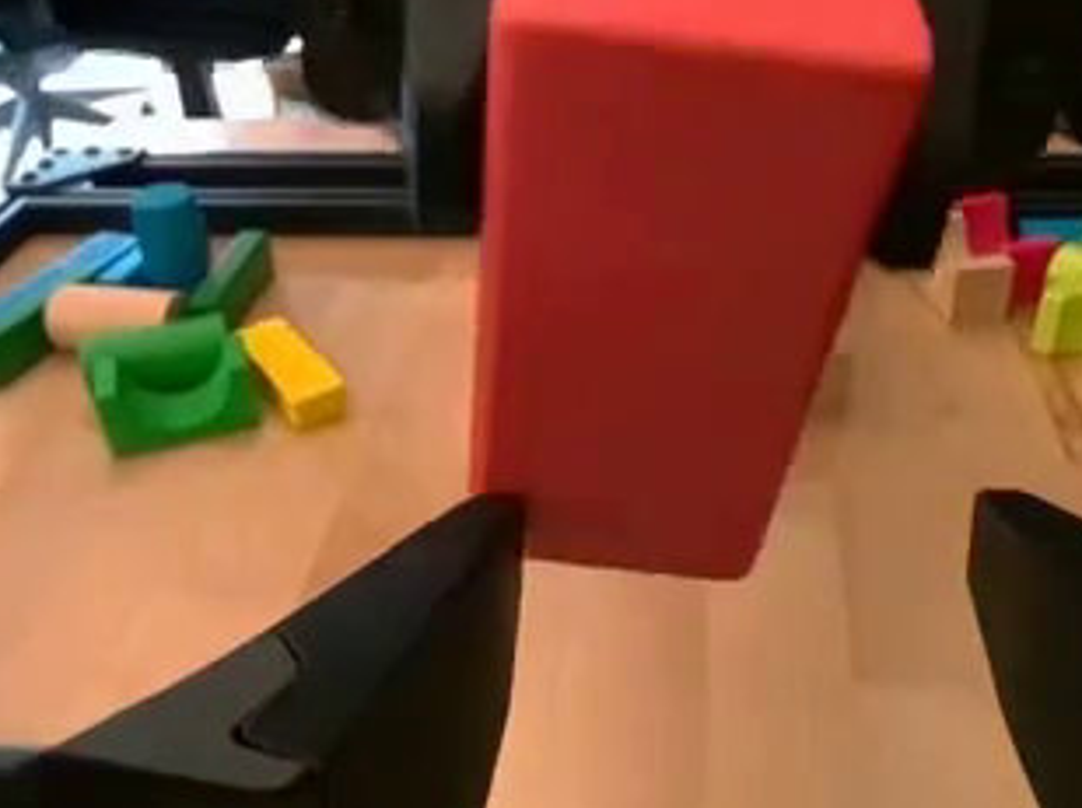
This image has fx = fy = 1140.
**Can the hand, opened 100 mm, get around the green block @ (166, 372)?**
Yes

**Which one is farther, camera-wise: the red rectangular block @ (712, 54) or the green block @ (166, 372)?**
green block

